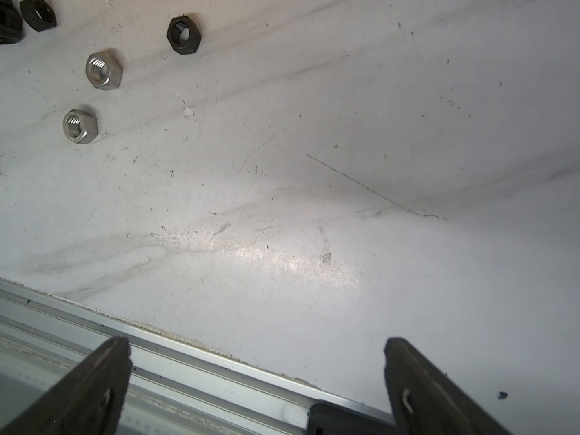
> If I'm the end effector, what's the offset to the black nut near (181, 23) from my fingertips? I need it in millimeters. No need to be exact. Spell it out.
left by fifty-six millimetres, up by one hundred four millimetres and forward by one hundred sixty-four millimetres
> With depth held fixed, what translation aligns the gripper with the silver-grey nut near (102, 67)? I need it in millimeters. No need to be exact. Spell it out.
left by one hundred twenty-eight millimetres and up by seventy-six millimetres
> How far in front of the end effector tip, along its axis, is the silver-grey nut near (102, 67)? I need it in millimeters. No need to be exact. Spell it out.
one hundred eighty millimetres
